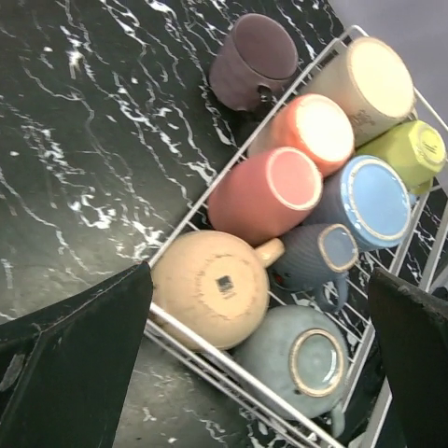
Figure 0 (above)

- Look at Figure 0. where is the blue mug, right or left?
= right
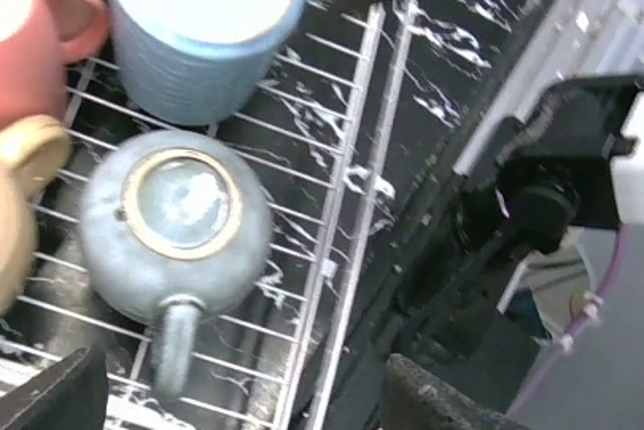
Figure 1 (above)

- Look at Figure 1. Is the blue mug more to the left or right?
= left
